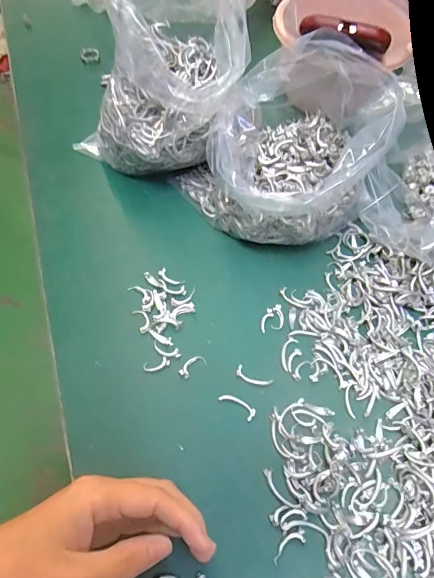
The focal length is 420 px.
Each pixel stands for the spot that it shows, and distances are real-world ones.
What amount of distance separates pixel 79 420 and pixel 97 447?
2.4 centimetres

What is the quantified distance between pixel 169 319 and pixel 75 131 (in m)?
0.251

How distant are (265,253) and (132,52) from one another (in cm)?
20.2

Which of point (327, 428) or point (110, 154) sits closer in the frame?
point (327, 428)

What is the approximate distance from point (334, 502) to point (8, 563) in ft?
0.661

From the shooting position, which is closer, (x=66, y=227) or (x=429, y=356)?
(x=429, y=356)

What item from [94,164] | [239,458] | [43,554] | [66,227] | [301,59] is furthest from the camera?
[94,164]

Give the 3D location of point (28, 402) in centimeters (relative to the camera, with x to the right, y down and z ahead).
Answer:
(-48.6, 29.3, 109.0)

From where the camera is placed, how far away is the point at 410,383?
0.332 m

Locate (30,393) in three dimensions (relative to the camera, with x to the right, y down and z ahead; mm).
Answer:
(-481, 270, 1091)

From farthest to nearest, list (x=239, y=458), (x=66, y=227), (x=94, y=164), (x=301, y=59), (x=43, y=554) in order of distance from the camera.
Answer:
(x=94, y=164) > (x=66, y=227) > (x=301, y=59) > (x=239, y=458) > (x=43, y=554)

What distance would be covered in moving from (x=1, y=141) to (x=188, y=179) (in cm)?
119.6

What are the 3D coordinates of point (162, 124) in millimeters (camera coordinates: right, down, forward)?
(-47, -141, 362)

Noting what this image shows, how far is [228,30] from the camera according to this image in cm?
32.2

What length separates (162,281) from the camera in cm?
37.0

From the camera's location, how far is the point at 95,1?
21.79 inches

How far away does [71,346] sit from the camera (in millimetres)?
337

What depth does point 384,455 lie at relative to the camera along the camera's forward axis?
30.8 centimetres

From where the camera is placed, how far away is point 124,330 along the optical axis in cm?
34.8

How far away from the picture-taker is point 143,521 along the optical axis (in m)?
0.243

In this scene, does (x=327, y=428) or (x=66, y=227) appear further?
(x=66, y=227)

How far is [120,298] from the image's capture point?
0.360m

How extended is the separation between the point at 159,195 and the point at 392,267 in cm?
23.1
